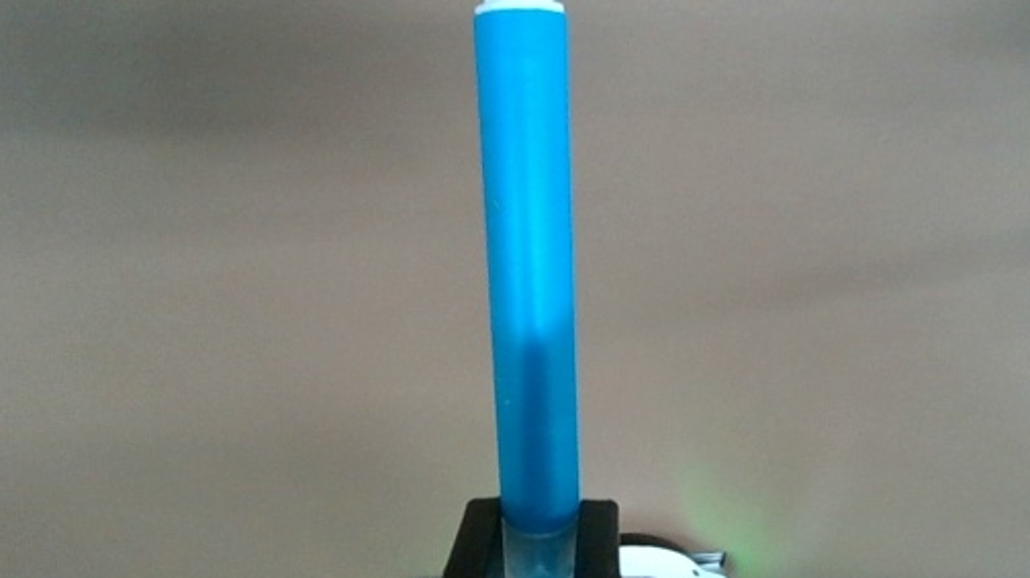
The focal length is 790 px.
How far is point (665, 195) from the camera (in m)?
0.421
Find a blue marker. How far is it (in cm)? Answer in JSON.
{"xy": [522, 70], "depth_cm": 12.0}
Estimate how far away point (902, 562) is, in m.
0.703
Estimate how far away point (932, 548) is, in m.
0.692
